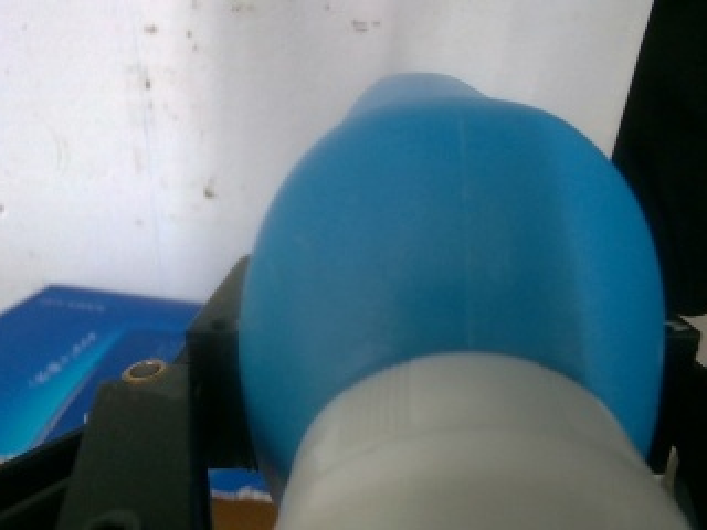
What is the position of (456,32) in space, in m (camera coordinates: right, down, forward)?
(0.060, -0.135, 0.275)

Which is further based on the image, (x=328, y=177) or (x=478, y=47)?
(x=478, y=47)

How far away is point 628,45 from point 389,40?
5.42 inches

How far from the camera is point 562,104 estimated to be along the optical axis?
28.4 cm

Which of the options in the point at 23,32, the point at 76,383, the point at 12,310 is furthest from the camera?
the point at 12,310

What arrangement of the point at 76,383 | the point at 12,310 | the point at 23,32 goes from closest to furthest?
the point at 76,383, the point at 23,32, the point at 12,310

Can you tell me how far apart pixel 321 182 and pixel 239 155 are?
0.262 m

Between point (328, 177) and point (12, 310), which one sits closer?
point (328, 177)

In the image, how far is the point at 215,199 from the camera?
33.0cm

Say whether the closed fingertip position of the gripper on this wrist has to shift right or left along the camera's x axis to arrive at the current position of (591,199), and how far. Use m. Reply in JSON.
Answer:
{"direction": "right", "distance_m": 0.020}

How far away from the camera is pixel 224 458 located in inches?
3.23

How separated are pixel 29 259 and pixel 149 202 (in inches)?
4.37

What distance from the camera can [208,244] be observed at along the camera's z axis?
1.128 ft

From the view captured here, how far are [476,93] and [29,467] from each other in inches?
10.61

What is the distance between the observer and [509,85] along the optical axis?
284mm

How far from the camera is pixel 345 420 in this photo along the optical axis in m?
0.056

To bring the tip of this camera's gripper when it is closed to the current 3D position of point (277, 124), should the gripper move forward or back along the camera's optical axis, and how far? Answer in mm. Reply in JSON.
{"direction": "forward", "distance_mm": 194}

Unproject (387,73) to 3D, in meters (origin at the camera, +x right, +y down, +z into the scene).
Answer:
(0.021, -0.115, 0.288)

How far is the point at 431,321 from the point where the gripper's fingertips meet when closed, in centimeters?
5.0

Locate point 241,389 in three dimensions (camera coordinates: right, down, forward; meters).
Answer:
(-0.018, 0.020, 0.079)

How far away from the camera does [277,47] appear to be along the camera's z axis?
288 millimetres

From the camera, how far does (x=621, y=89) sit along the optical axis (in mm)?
278

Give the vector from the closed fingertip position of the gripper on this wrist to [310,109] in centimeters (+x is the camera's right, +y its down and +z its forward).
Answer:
(-4.1, -10.5, 18.7)

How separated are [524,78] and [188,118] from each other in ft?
0.689

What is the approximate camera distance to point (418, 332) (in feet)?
0.208

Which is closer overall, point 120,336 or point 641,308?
point 641,308

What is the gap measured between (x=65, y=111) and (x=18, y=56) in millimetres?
40
